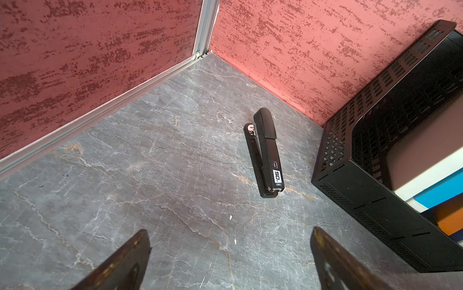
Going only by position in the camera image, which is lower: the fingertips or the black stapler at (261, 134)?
The fingertips
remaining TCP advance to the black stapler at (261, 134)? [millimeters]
Roughly 203 mm
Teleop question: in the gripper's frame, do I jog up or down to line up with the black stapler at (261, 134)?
Down
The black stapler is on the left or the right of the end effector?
Right
